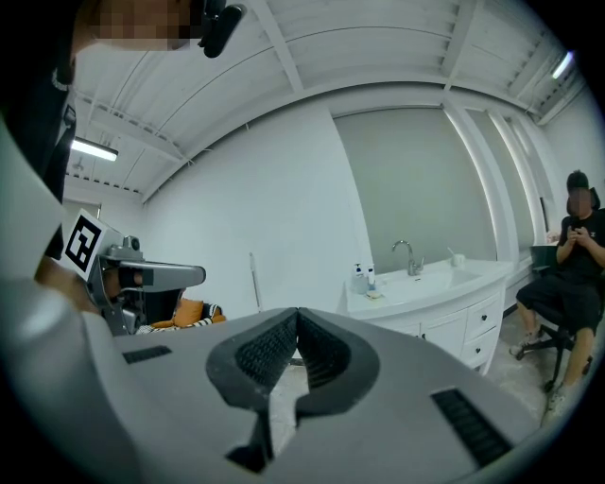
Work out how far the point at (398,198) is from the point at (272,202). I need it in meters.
1.15 metres
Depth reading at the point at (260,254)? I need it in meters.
1.28 metres
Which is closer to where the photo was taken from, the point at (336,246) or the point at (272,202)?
The point at (336,246)
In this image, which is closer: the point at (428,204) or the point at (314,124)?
The point at (428,204)
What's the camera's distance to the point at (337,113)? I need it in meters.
1.29 metres
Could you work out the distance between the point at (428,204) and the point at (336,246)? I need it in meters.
0.97 metres
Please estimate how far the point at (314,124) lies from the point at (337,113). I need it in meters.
0.39 metres
